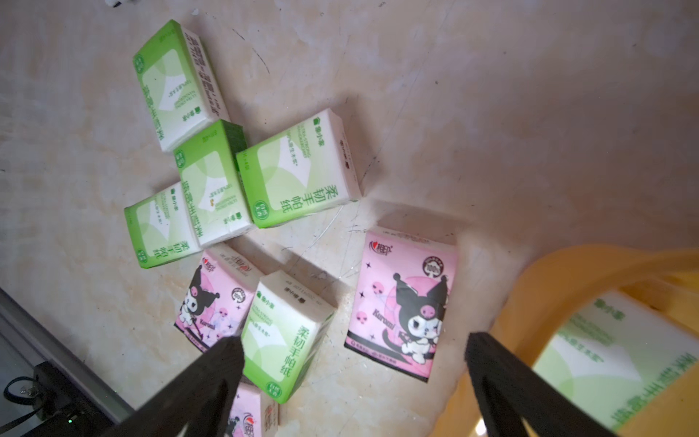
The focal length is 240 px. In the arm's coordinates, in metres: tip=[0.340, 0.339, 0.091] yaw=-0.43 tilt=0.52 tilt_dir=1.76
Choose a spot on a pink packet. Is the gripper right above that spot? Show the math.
Pink packet: at (409, 266)
Going straight down, the gripper lands at: (377, 305)
Offset right in the image ≈ 0.017 m
Offset up in the image ≈ 0.022 m
Image right, in the arm's axes = (cos(yaw), sin(yaw)) = (cos(-0.43), sin(-0.43)) = (0.909, -0.417)
Image up, in the arm's axes = (-sin(yaw), cos(yaw)) = (0.417, 0.909)
Move = offset right × image right + offset up × image up = 0.017 × (0.909, -0.417) + 0.022 × (0.417, 0.909) = (0.025, 0.013) m
Goal = tip + move = (0.340, 0.339) + (0.025, 0.013) = (0.365, 0.352) m
Length of the move = √(0.025² + 0.013²) = 0.028 m
Lined up (within 0.02 m)? 0.028 ≥ 0.02, so no
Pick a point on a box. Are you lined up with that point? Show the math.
Box: at (297, 170)
Going straight down, the gripper lands at: (377, 305)
Offset right in the image ≈ -0.052 m
Offset up in the image ≈ 0.074 m
Image right, in the arm's axes = (cos(yaw), sin(yaw)) = (cos(-0.43), sin(-0.43)) = (0.909, -0.417)
Image up, in the arm's axes = (-sin(yaw), cos(yaw)) = (0.417, 0.909)
Move = offset right × image right + offset up × image up = -0.052 × (0.909, -0.417) + 0.074 × (0.417, 0.909) = (-0.016, 0.089) m
Goal = tip + move = (0.340, 0.339) + (-0.016, 0.089) = (0.324, 0.428) m
Length of the move = √((-0.016)² + 0.089²) = 0.090 m
Lined up (within 0.02 m)? 0.090 ≥ 0.02, so no
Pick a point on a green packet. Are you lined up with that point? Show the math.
Green packet: at (164, 240)
Going straight down, the gripper lands at: (377, 305)
Offset right in the image ≈ -0.176 m
Offset up in the image ≈ 0.027 m
Image right, in the arm's axes = (cos(yaw), sin(yaw)) = (cos(-0.43), sin(-0.43)) = (0.909, -0.417)
Image up, in the arm's axes = (-sin(yaw), cos(yaw)) = (0.417, 0.909)
Move = offset right × image right + offset up × image up = -0.176 × (0.909, -0.417) + 0.027 × (0.417, 0.909) = (-0.149, 0.098) m
Goal = tip + move = (0.340, 0.339) + (-0.149, 0.098) = (0.191, 0.437) m
Length of the move = √((-0.149)² + 0.098²) = 0.178 m
Lined up (within 0.02 m)? 0.178 ≥ 0.02, so no
